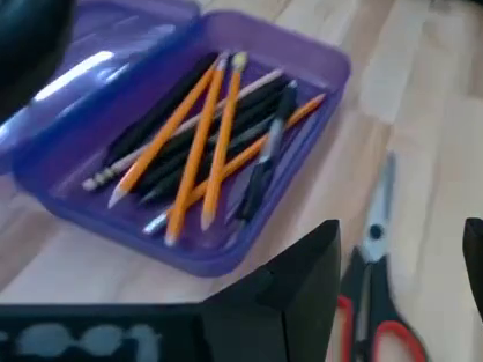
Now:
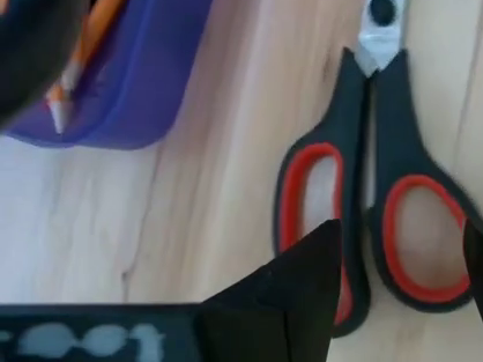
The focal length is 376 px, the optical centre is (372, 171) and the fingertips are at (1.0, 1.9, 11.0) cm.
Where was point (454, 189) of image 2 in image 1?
[411, 332]
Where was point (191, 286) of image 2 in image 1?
out of view
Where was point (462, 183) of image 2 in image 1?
[412, 333]
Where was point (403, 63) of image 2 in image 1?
[384, 260]
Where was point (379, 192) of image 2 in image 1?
[369, 330]
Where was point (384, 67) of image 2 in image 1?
[375, 261]
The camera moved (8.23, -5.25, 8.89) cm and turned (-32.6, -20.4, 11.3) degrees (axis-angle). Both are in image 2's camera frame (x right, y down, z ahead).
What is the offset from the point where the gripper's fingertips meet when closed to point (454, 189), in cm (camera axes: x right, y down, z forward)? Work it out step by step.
Same point in image 1: (411, 332)
Lens distortion: small
Without the rotation = (411, 332) rotated by (32.6, 20.4, -11.3) degrees = (565, 87)
Shift in x = 565 - 454 = 111 px
Pixels from centre = 565 - 372 = 193 px
Depth = (focal length × move right - pixels from centre × move ahead) / shift = (376 × 8.23 - 193 × 8.89) / 111 = (3094.48 - 1715.77) / 111 = 1378.71 / 111 = 12.4 cm
Right of the camera = (x - centre x) × depth / focal length = (454 - 372) × 12.4 / 376 = 2.7 cm
Down from the camera = (y - centre y) × depth / focal length = (189 - 171) × 12.4 / 376 = 0.6 cm
From the fingertips = (right, down, depth) - fingertips = (2.7, 0.6, 12.4) - (1.0, 1.9, 11.0) = (1.7, -1.3, 1.4) cm
Between the fingers? no
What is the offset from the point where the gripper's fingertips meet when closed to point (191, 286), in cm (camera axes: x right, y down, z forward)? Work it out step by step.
Same point in image 1: out of view, so can't triangulate
Depth by eye ≈ 14.8 cm
Right of the camera = (x - centre x) × depth / focal length = (191 - 372) × 14.8 / 376 = -7.1 cm
Down from the camera = (y - centre y) × depth / focal length = (286 - 171) × 14.8 / 376 = 4.5 cm
From the fingertips = (right, down, depth) - fingertips = (-7.1, 4.5, 14.8) - (1.0, 1.9, 11.0) = (-8.1, 2.6, 3.8) cm
Between the fingers? no
